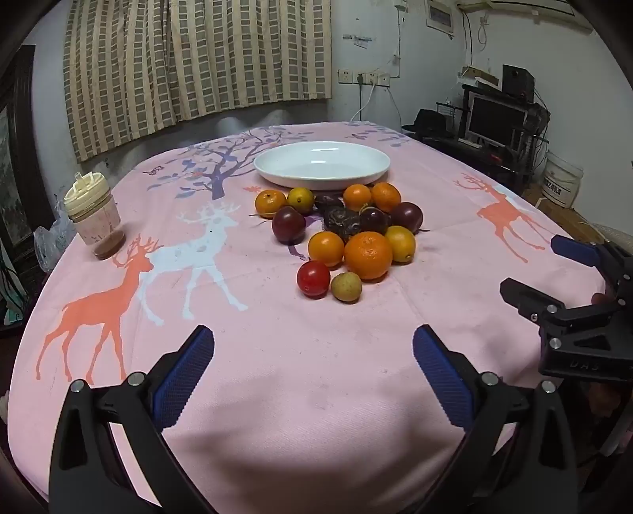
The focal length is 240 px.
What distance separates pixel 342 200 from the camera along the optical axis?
0.352 metres

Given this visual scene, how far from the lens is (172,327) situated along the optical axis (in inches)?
7.44

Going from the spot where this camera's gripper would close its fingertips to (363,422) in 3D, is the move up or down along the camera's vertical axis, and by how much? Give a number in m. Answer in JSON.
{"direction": "down", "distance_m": 0.068}

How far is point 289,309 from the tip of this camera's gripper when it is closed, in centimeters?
7.7

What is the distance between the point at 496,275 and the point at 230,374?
10.95 inches

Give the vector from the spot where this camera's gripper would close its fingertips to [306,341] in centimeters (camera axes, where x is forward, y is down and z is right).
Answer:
(4.9, 2.7, -0.4)

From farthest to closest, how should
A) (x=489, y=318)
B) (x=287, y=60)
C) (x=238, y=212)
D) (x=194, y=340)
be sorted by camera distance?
1. (x=287, y=60)
2. (x=238, y=212)
3. (x=489, y=318)
4. (x=194, y=340)

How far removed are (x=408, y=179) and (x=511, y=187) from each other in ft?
3.071

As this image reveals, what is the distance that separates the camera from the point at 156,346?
0.172m

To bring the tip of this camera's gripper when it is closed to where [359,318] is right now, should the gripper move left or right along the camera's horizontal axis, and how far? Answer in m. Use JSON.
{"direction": "right", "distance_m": 0.038}

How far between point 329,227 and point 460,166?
416mm

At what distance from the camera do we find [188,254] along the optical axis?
26.7cm

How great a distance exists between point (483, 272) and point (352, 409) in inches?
7.83

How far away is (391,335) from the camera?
177 mm

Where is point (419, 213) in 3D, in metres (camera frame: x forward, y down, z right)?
(0.267, -0.056, 0.127)

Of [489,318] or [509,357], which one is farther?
[489,318]

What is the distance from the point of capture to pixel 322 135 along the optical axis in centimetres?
68.9

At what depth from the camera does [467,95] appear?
1.117 m

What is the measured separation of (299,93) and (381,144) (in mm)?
659

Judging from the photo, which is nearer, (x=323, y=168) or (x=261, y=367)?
(x=261, y=367)

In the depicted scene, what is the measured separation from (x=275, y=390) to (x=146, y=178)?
0.620 m

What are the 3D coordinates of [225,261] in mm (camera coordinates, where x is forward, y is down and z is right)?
(255, 2, -96)

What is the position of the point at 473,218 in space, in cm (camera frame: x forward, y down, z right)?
(30.4, -6.2, 24.0)

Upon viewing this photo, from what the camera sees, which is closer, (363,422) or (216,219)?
(363,422)

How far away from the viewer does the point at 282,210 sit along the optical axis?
270 mm

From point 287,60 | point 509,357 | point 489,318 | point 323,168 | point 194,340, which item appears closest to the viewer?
point 194,340

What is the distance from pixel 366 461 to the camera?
0.106m
